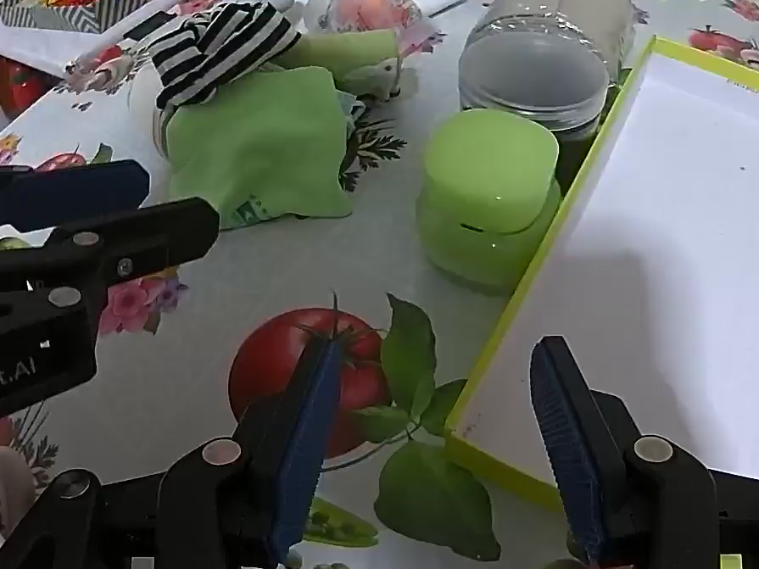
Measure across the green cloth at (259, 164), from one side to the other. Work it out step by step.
True size ≈ 7.0 cm
Opposite edges: (252, 72), (264, 219)
Apparent size = sqrt((264 - 252)^2 + (219 - 72)^2) = 147 px
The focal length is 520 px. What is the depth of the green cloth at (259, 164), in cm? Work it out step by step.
Depth = focal length * true size / apparent size = 520 * 7.0 / 147 = 24.8 cm
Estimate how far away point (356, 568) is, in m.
0.145
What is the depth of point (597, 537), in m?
0.064
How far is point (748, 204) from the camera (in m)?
0.242
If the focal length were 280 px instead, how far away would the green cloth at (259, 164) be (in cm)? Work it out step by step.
Depth = focal length * true size / apparent size = 280 * 7.0 / 147 = 13.3 cm
